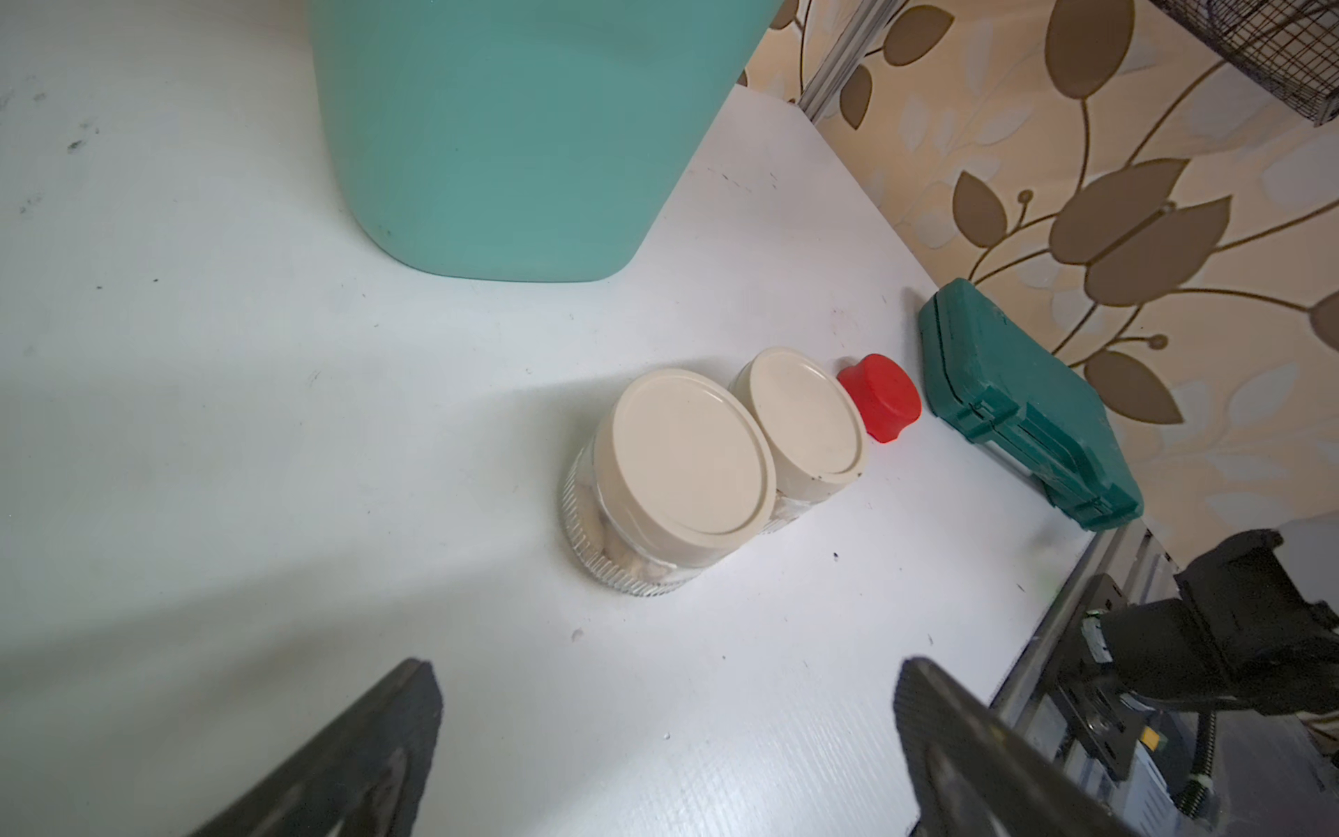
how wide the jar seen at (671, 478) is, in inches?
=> Around 2.7 in
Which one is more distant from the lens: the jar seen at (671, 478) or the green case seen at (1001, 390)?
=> The green case
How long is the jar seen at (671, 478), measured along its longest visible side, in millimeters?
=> Around 99 mm
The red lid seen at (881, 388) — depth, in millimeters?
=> Around 381 mm
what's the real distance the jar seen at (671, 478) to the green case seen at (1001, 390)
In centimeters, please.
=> Around 39.4 cm
